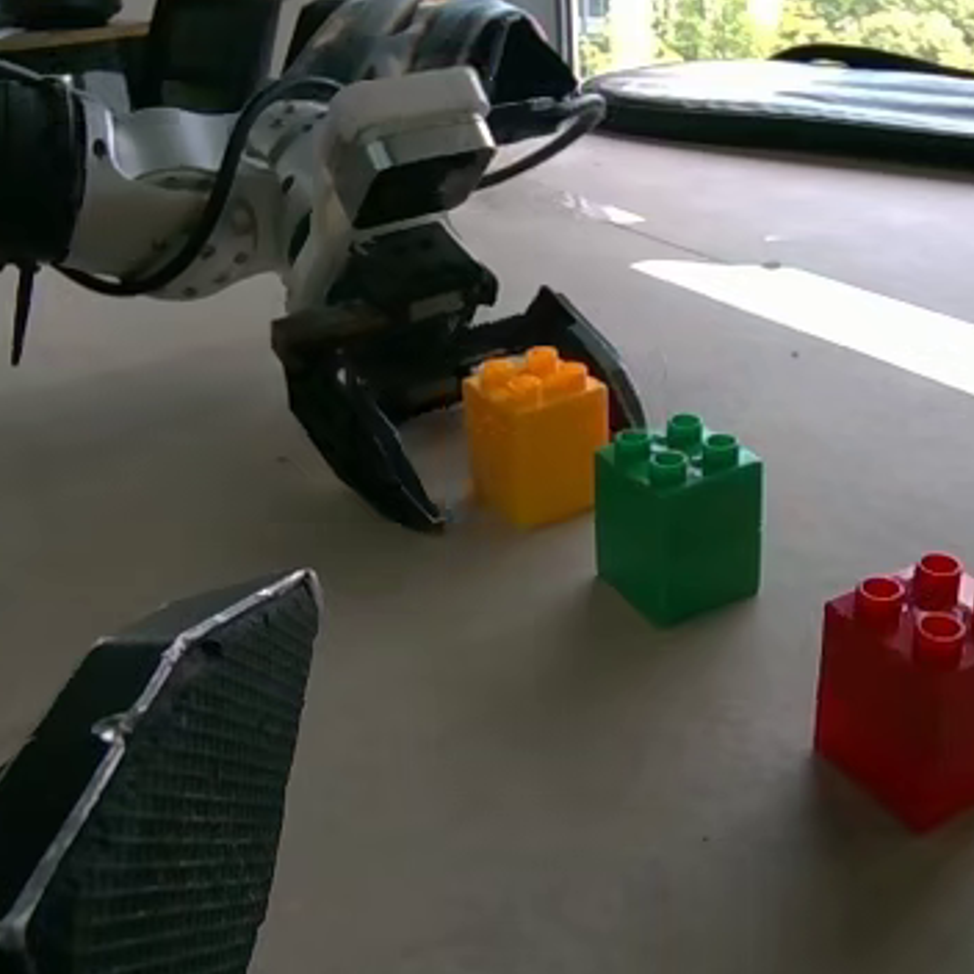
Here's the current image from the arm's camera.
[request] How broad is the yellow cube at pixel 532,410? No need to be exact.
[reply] roughly 40 millimetres
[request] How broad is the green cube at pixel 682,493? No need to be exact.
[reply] roughly 42 millimetres
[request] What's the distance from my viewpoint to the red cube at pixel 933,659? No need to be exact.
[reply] roughly 195 millimetres
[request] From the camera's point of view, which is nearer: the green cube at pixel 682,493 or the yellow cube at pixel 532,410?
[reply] the green cube
